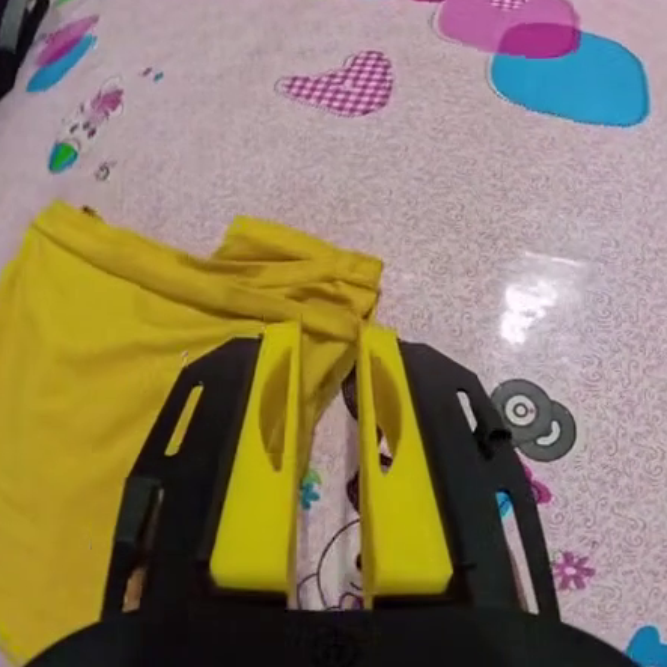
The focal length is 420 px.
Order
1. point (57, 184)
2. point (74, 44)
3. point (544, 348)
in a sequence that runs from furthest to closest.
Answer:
point (74, 44) → point (57, 184) → point (544, 348)

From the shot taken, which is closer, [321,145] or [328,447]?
[328,447]

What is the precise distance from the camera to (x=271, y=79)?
0.987 feet

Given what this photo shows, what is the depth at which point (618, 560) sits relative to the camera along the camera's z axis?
0.16 m

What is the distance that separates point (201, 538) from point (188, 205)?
258mm

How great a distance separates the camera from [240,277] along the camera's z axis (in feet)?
0.77

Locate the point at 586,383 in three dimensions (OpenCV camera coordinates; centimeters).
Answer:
(12.4, 2.5, 18.5)

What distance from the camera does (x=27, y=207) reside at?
335mm

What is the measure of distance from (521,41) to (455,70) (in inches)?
2.66

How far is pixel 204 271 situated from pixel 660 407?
0.26m

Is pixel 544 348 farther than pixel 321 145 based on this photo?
No

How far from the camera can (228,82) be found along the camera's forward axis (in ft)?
1.03

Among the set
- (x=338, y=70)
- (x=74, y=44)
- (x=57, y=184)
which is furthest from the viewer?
(x=74, y=44)

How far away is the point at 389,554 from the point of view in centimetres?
6.3

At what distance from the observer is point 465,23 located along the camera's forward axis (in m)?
0.28

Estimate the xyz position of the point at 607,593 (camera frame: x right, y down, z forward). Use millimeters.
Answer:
(129, 123, 152)

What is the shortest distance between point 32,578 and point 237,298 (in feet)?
0.77

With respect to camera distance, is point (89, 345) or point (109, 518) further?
point (89, 345)

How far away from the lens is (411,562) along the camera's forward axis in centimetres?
6.2

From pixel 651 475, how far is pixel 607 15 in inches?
14.27

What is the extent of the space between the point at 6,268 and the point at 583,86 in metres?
0.47

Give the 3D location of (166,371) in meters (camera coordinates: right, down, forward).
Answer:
(-0.095, 0.022, 0.228)

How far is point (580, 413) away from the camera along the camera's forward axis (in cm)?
18.1
